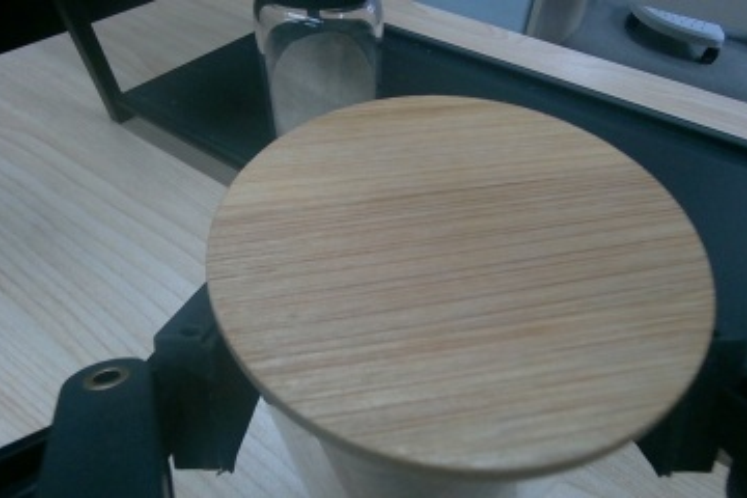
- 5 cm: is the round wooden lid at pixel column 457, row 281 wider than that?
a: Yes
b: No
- a
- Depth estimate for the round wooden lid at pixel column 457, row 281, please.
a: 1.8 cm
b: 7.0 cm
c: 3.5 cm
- b
